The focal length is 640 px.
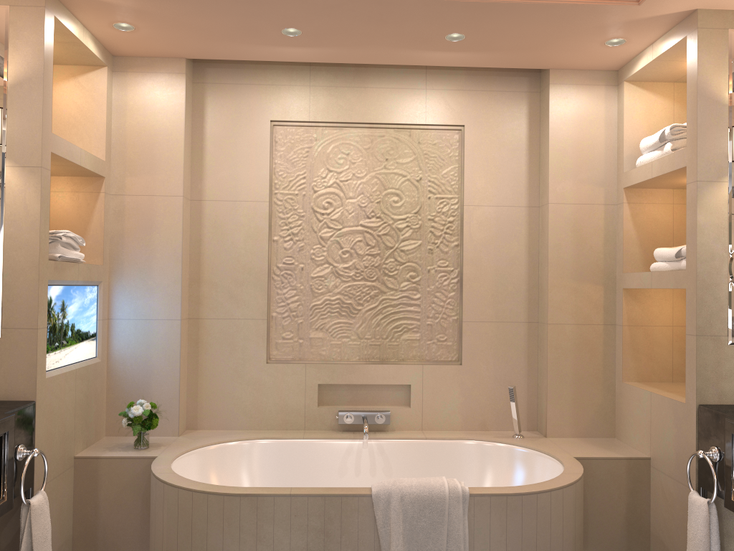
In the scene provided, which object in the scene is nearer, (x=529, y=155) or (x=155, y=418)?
(x=155, y=418)

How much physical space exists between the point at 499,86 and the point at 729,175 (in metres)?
1.34

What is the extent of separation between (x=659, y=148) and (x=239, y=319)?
7.47ft

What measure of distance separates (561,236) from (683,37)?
3.56 feet

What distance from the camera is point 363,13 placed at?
9.01 ft

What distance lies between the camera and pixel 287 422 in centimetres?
345

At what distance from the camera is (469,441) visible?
3.32 meters

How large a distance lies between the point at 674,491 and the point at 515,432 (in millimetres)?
809

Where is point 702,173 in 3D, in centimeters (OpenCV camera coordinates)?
(139, -42, 264)

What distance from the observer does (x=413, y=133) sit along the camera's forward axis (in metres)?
3.53

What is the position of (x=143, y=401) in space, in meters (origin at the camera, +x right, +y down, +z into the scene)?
(-1.06, 0.60, 3.02)

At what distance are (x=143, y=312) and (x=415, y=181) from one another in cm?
161

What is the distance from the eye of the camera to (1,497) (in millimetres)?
2177

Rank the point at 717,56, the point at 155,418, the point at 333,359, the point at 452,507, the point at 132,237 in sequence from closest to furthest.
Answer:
the point at 452,507, the point at 717,56, the point at 155,418, the point at 132,237, the point at 333,359

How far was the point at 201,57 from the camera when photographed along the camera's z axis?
3301 mm

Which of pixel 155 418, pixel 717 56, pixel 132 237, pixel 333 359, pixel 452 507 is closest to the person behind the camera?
pixel 452 507

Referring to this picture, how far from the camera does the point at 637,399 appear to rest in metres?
3.13

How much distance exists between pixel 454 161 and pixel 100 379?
7.17 ft

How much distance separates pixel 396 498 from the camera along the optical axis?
237 centimetres

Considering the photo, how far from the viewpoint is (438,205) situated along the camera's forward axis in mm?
3533

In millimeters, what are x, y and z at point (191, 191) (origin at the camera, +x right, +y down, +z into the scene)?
(-954, -453, 3446)

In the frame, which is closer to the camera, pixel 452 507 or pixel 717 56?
pixel 452 507

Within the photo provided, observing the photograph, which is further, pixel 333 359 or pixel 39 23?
pixel 333 359
